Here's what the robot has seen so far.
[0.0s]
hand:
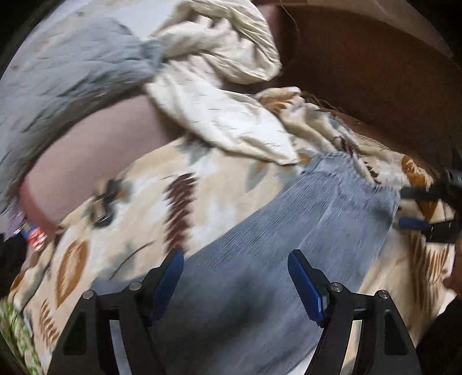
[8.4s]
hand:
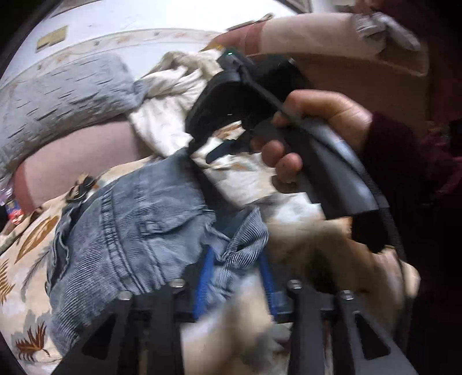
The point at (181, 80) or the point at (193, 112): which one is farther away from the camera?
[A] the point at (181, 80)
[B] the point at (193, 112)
[A]
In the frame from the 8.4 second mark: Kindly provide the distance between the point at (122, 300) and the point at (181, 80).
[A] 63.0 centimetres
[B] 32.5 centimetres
[A]
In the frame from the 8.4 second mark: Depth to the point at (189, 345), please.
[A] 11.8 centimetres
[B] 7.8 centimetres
[A]
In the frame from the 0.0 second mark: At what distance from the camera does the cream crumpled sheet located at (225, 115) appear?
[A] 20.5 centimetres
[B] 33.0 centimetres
[B]
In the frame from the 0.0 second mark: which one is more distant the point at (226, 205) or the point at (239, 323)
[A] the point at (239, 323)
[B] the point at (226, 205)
[B]
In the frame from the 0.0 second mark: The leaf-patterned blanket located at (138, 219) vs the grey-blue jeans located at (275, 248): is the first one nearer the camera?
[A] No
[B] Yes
[A]
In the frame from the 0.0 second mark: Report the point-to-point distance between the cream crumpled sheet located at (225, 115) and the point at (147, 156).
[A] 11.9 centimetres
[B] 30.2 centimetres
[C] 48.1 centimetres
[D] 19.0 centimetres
[D]
